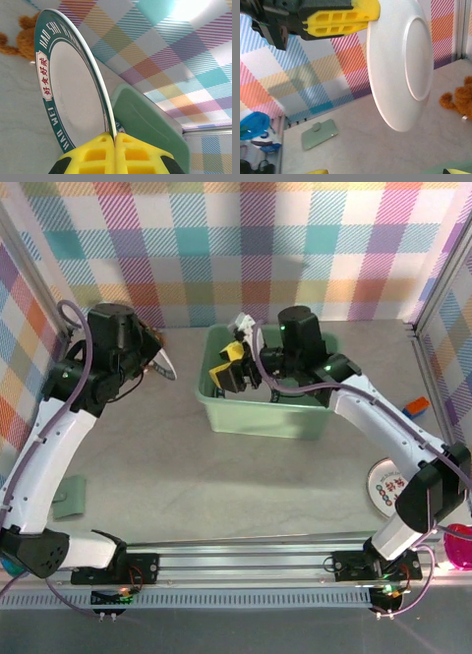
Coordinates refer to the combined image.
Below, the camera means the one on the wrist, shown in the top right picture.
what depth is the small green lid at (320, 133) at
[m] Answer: About 0.576 metres
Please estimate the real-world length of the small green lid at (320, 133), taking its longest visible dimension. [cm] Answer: About 11.5 centimetres
